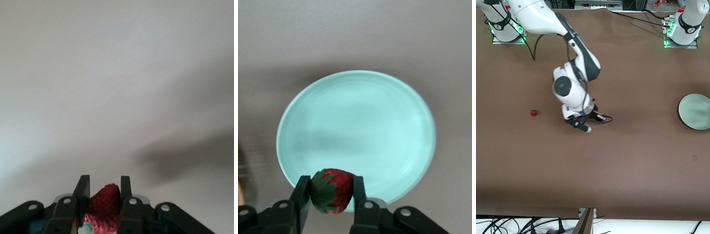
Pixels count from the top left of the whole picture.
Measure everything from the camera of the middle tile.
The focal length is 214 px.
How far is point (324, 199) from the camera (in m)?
0.14
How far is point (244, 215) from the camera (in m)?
0.10
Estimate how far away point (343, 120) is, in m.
0.28
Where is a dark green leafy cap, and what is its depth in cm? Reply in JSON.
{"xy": [331, 189], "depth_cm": 13.8}
